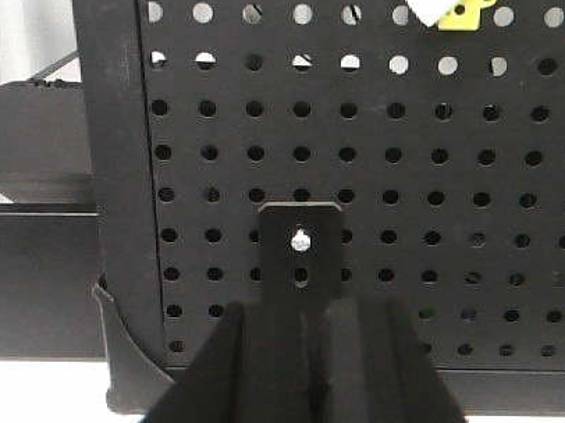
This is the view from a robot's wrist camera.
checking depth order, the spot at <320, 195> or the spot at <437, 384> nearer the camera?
The spot at <437, 384>.
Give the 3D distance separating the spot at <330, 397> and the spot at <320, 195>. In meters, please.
0.158 m.
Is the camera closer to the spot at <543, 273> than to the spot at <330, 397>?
No.
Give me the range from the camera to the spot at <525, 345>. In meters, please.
0.262 m.
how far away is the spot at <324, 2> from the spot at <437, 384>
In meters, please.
0.154 m.
